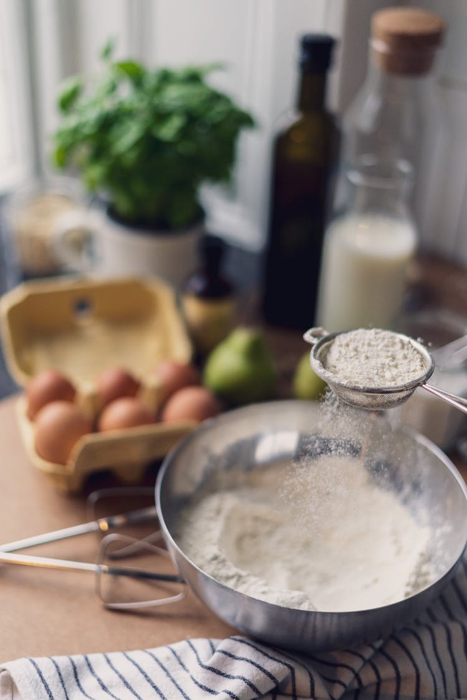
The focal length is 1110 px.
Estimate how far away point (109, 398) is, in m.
0.910
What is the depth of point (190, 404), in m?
0.893
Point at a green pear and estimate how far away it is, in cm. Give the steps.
Location: (241, 368)
Edge pixels: (231, 405), (251, 328)
Span in the image = √((251 - 231)² + (405 - 328)²) = 80 px
True span ≈ 6.8 cm
Depth = focal length × true span / span in the image = 1110 × 6.8 / 80 = 94.3 cm
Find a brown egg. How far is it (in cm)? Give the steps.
Location: (60, 430)
Edge pixels: (44, 458), (73, 404)
Span in the image = √((73 - 44)² + (458 - 404)²) = 61 px
True span ≈ 4.8 cm
Depth = focal length × true span / span in the image = 1110 × 4.8 / 61 = 87.3 cm
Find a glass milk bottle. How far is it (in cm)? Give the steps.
Location: (400, 102)
Edge pixels: (398, 5), (423, 242)
Span in the image = √((423 - 398)² + (242 - 5)²) = 238 px
True span ≈ 22.5 cm
Depth = focal length × true span / span in the image = 1110 × 22.5 / 238 = 104.9 cm
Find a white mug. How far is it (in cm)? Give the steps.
Location: (125, 247)
Edge pixels: (54, 238), (197, 259)
Span in the image = √((197 - 54)² + (259 - 238)²) = 145 px
True span ≈ 14.0 cm
Depth = focal length × true span / span in the image = 1110 × 14.0 / 145 = 107.2 cm
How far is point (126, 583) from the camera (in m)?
0.812
